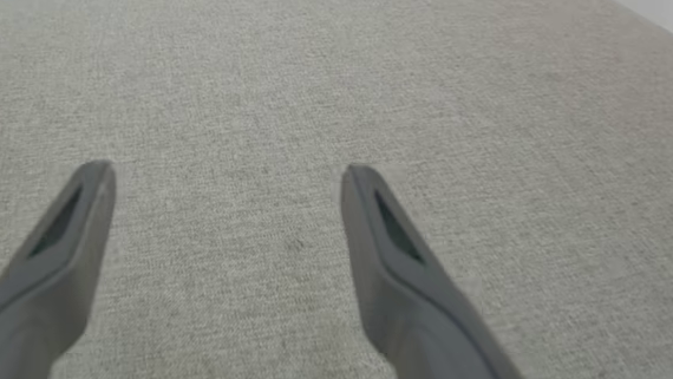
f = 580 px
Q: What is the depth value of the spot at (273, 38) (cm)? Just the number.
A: 31.4
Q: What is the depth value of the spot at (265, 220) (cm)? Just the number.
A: 21.5
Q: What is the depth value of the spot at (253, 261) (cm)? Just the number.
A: 20.2
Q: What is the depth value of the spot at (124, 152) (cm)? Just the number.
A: 23.1
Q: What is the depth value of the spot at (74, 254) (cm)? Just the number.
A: 7.9
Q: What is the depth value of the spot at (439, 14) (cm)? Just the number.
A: 35.1
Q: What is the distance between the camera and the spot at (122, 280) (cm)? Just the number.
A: 19.0
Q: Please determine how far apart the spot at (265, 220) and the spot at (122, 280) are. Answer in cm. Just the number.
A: 5.4
